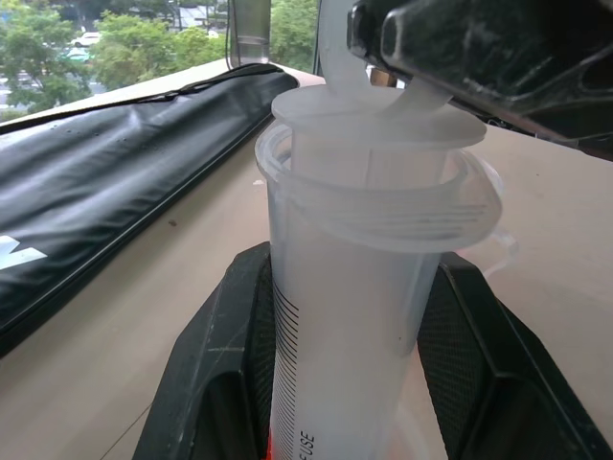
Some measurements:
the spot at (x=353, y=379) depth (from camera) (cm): 8.7
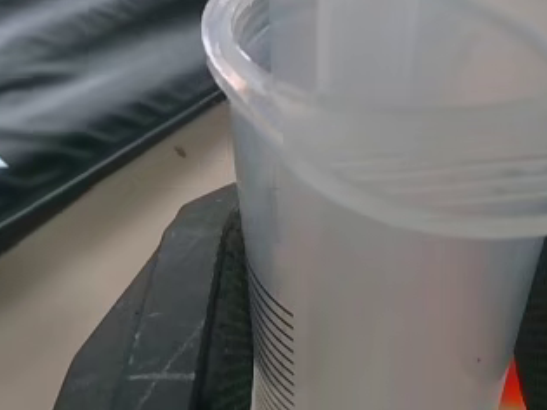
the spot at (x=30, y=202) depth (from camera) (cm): 27.6
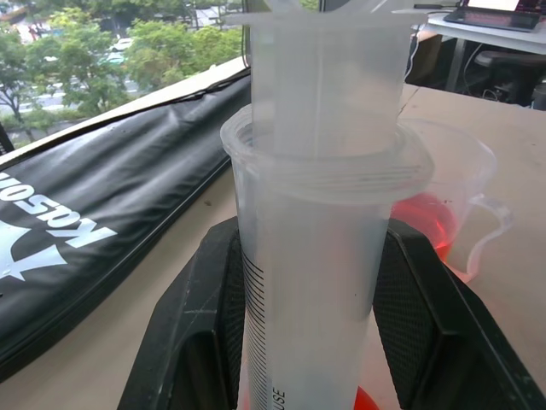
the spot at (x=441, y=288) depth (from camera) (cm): 6.3
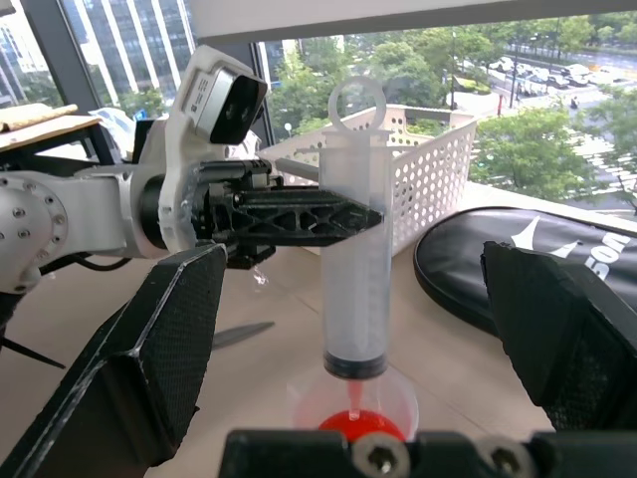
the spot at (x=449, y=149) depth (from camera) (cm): 43.7
